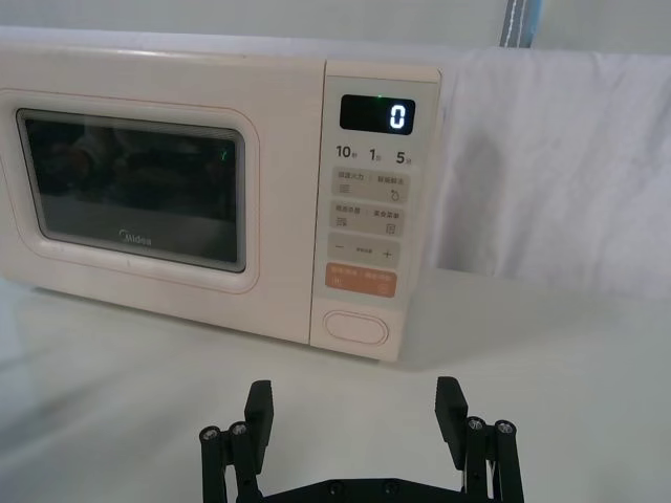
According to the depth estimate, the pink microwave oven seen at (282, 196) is 33.0 cm from the camera.
